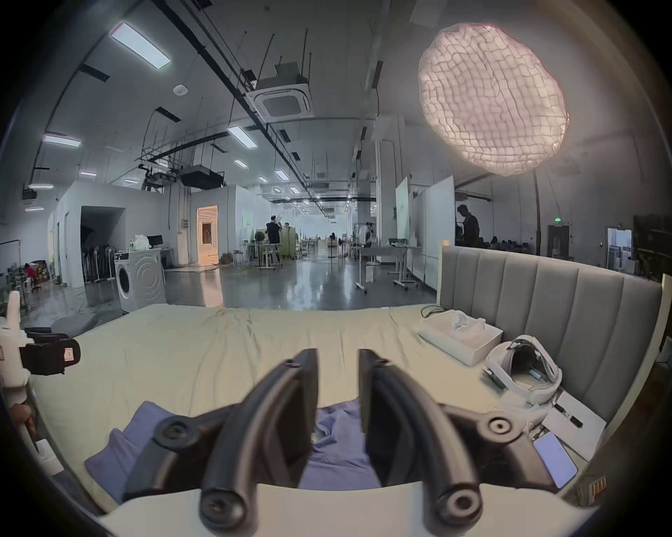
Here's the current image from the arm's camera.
far object the point at <251, 296> vs the point at <339, 408> ... point at <251, 296>
foreground pick, the point at <244, 177> vs the point at <433, 308> ... point at <433, 308>
the point at <321, 234> z distance from camera (m) ... 7.13
farther target (the point at <215, 131>, the point at <488, 135>) ... point at <215, 131>
